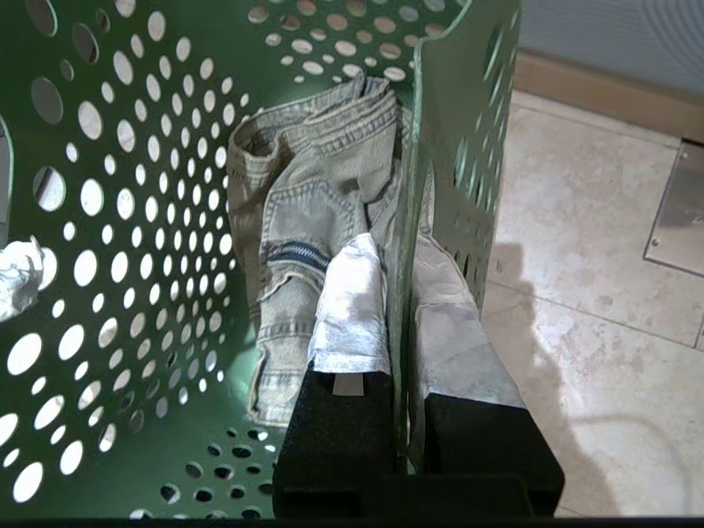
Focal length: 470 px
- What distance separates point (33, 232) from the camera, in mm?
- Somewhere near 193 millimeters.
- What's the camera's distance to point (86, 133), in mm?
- Roughly 212 millimeters from the viewpoint.
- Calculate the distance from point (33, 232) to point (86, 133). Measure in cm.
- It's about 5.2 centimeters.
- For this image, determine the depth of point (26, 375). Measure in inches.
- Depth: 7.8 inches.
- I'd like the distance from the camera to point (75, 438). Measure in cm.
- It's roughly 23.0 centimeters from the lens.
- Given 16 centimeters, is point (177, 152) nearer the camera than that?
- nope
